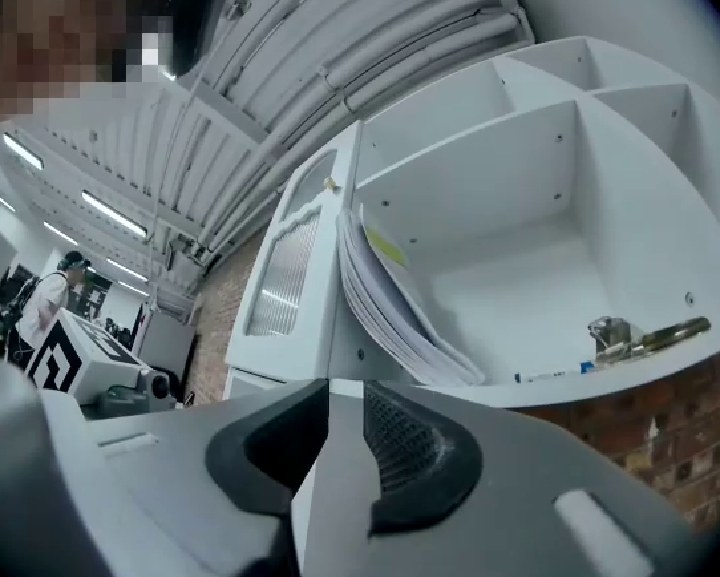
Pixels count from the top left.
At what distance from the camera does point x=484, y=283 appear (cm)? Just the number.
37.7
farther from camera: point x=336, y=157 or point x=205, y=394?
point x=205, y=394
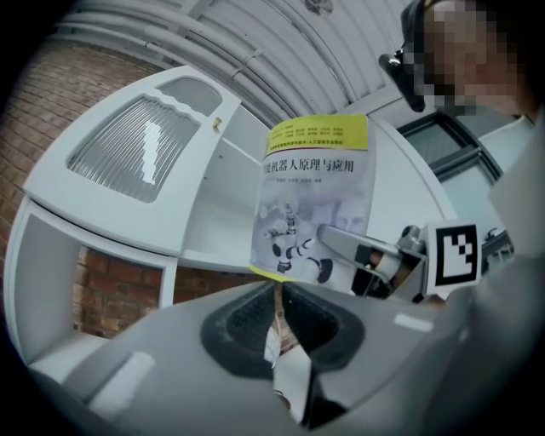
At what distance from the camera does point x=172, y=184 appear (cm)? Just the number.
17.8
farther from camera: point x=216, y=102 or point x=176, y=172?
point x=216, y=102
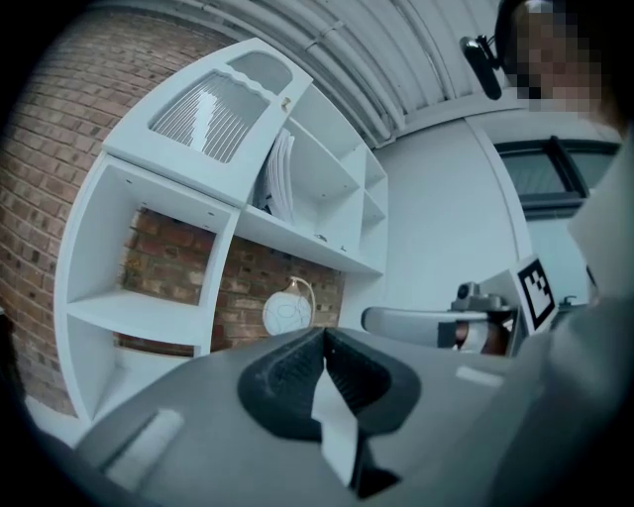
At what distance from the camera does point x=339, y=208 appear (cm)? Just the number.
65.5
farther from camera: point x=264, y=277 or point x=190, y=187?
point x=264, y=277
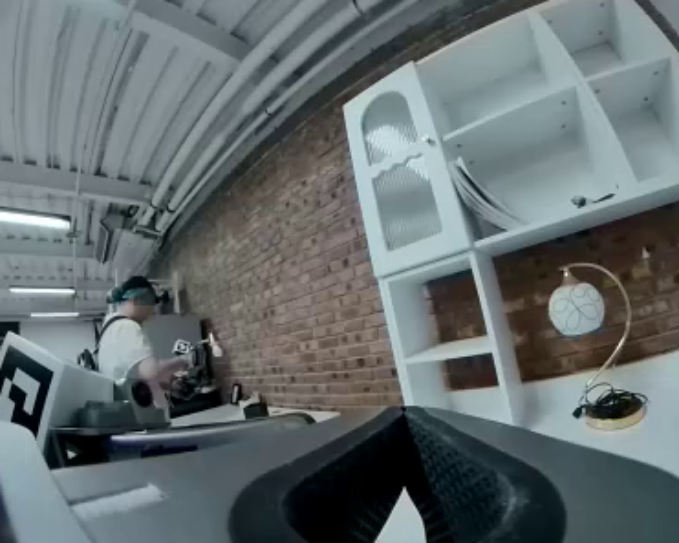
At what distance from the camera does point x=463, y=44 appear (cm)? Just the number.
65.4
